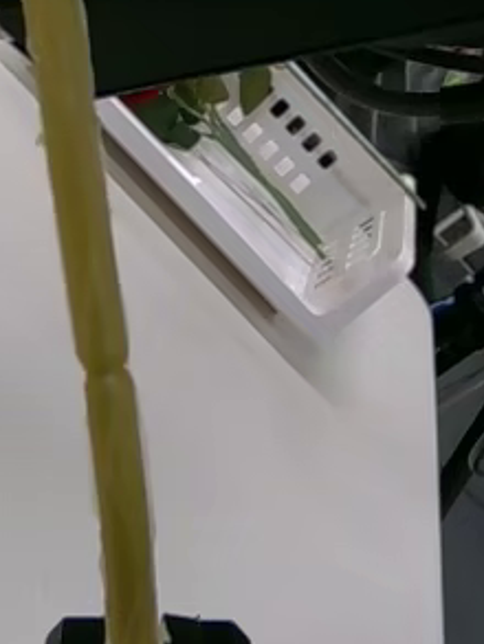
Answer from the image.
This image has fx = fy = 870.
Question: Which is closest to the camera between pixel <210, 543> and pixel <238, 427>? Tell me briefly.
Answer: Pixel <210, 543>, I think.

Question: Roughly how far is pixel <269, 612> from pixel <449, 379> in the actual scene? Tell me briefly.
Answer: Roughly 88.8 centimeters.

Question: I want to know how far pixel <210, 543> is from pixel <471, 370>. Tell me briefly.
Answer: About 90.8 centimeters apart.

